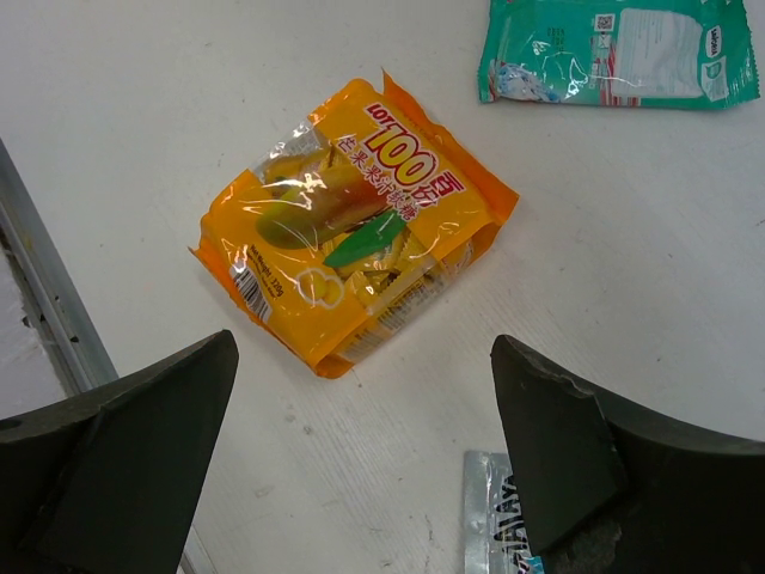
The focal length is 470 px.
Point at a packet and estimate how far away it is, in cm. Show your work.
Location: (349, 226)
Edge pixels: (250, 317), (448, 133)
Size in pixels = sqrt((448 - 250)^2 + (317 - 133)^2) = 270 px
Actual size: about 17.1 cm
Depth = focal length * actual size / size in pixels = 470 * 17.1 / 270 = 29.8 cm
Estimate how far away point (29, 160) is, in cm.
41.0
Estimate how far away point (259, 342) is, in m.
0.343
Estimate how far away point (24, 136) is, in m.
0.415
